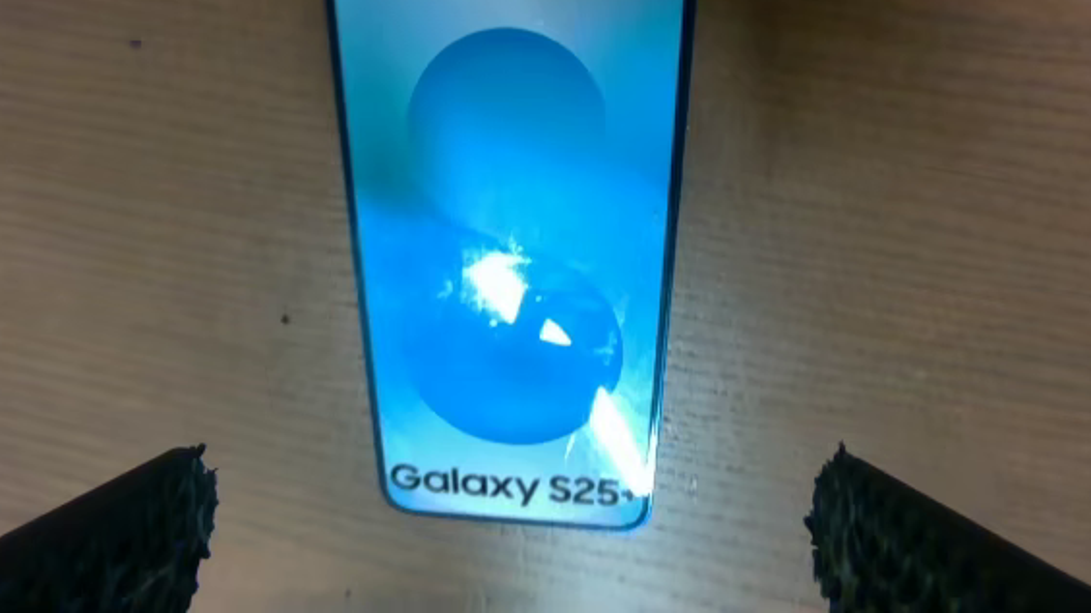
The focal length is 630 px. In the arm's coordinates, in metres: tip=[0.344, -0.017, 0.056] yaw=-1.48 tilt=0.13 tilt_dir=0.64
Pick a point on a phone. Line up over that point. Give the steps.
Phone: at (509, 20)
Going straight down, the gripper lands at: (531, 322)
Error right in the image ≈ -0.005 m
Error up in the image ≈ 0.068 m
Image right, in the arm's axes = (cos(yaw), sin(yaw)) = (cos(-1.48), sin(-1.48)) = (0.091, -0.996)
Image up, in the arm's axes = (-sin(yaw), cos(yaw)) = (0.996, 0.091)
Move = error right * image right + error up * image up = -0.005 * (0.091, -0.996) + 0.068 * (0.996, 0.091) = (0.067, 0.011) m
New position = tip + move = (0.344, -0.017) + (0.067, 0.011) = (0.411, -0.006) m
Length of the move = sqrt(0.067^2 + 0.011^2) = 0.068 m
Lined up already (within 0.02 m)? 0.068 >= 0.02, so no
